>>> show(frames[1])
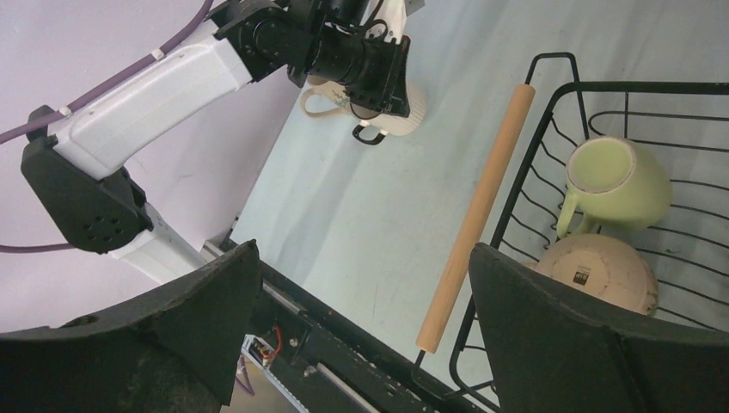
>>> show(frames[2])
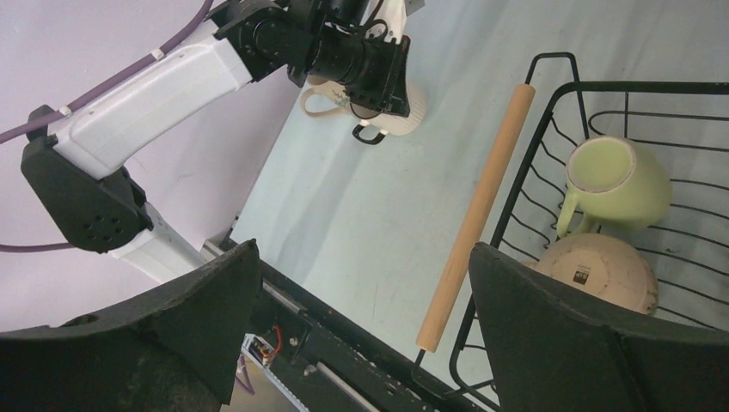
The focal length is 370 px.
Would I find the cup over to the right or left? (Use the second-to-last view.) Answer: right
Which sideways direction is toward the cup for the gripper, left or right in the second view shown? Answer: right
